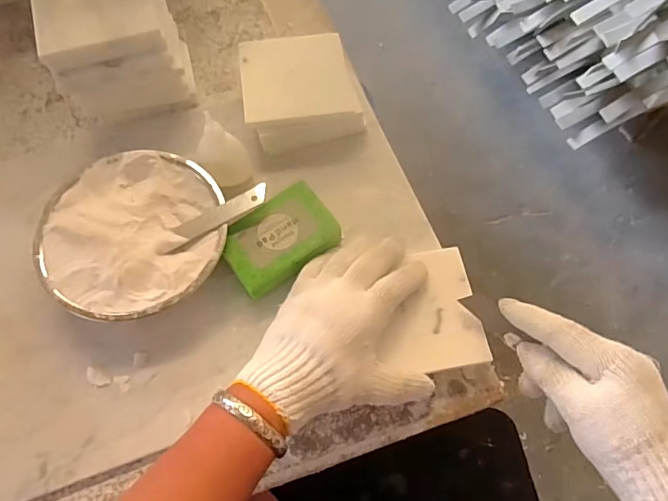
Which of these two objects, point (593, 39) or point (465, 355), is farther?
point (593, 39)

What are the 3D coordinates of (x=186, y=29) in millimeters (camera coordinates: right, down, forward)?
(-166, -249, 550)

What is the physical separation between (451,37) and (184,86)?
1342 mm

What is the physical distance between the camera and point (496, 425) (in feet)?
1.780

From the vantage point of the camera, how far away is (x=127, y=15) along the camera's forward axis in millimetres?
418

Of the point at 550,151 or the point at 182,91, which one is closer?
the point at 182,91

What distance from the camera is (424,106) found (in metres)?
1.598

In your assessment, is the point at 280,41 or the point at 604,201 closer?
the point at 280,41

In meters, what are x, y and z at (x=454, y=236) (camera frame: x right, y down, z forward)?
(0.336, -0.040, 1.358)

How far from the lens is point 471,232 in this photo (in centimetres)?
138.5

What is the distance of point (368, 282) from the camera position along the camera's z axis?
1.246 feet

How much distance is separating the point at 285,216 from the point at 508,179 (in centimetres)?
119.6

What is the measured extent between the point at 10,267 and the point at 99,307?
0.422 ft

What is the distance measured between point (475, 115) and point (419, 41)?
320mm

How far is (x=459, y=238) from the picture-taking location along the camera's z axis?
4.475 feet

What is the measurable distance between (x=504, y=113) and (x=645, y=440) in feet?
4.442

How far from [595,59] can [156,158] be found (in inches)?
48.50

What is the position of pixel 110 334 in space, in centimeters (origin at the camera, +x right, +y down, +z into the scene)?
(-18.1, 6.8, 39.5)

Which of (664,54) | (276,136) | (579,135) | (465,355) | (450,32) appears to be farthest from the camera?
(450,32)

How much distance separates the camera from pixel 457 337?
39.3 cm

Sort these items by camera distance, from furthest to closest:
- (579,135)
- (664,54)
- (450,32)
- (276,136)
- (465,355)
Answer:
(450,32)
(579,135)
(664,54)
(276,136)
(465,355)

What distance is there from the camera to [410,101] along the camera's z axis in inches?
63.41

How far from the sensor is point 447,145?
153.6 centimetres
